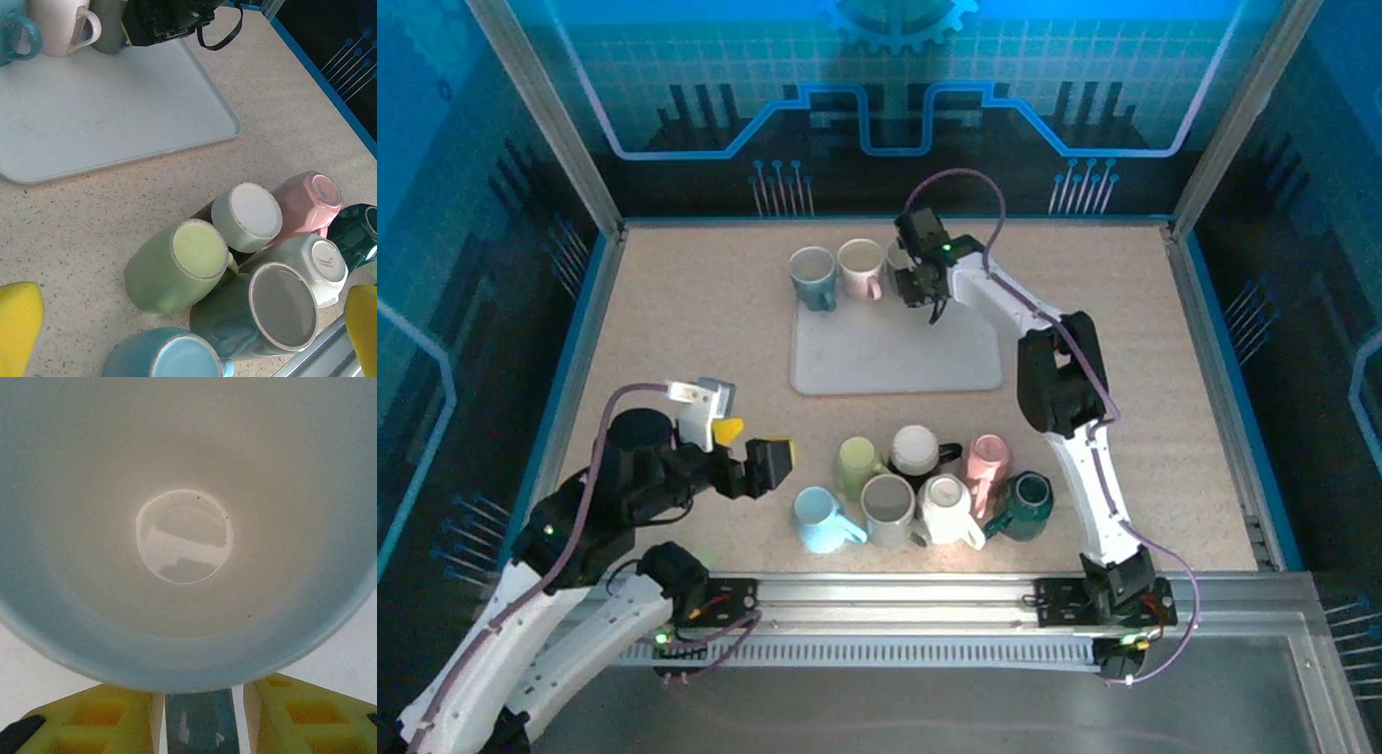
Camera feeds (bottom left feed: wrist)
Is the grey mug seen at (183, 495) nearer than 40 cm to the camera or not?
Yes
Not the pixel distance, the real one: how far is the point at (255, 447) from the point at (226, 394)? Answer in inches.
~0.7 in
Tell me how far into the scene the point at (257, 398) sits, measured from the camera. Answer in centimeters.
Roughly 7.9 cm from the viewpoint.
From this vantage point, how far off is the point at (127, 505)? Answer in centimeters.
The point at (127, 505) sits about 13.1 cm away.
